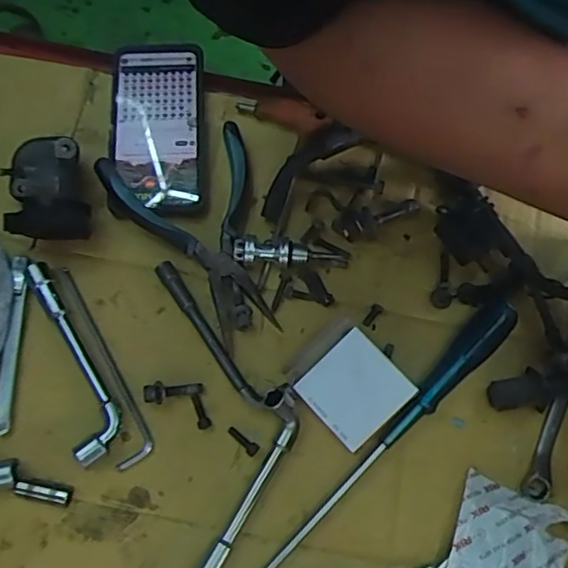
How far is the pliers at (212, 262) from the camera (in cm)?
46.7
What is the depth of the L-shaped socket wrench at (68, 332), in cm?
44.0
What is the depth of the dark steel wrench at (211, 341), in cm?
45.3
